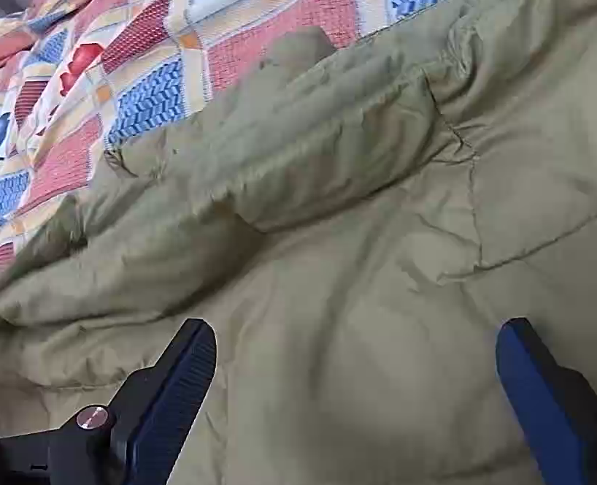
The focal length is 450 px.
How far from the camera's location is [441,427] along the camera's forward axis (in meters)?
0.123

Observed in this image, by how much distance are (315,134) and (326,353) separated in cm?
7.8

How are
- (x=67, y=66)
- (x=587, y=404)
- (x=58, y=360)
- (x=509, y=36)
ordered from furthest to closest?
(x=67, y=66) > (x=58, y=360) > (x=509, y=36) > (x=587, y=404)

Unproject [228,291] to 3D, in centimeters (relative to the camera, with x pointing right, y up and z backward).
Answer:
(-3.0, -2.1, -18.9)

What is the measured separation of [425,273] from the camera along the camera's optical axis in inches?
5.78

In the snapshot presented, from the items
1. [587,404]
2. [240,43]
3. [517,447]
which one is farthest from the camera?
[240,43]

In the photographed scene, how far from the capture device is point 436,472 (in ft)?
0.394

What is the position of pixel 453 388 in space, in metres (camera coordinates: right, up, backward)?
(0.046, -0.045, -0.126)

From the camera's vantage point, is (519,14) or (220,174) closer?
(519,14)

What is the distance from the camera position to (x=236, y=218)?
0.176 meters

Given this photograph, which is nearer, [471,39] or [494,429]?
[494,429]

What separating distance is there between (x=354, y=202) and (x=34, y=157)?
0.489 m

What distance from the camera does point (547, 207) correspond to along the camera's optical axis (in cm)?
12.8

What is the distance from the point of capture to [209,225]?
176mm

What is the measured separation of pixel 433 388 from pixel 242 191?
9.8cm

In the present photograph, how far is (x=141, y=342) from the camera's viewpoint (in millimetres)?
204

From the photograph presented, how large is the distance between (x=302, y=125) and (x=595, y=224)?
108mm

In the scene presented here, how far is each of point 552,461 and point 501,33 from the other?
0.436 feet

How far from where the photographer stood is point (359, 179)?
0.165 m

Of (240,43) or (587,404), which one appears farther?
(240,43)

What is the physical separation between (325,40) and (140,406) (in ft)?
0.659

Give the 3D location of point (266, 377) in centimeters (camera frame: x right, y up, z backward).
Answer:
(-1.3, -5.0, -16.0)

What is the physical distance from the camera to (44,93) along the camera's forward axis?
20.44 inches
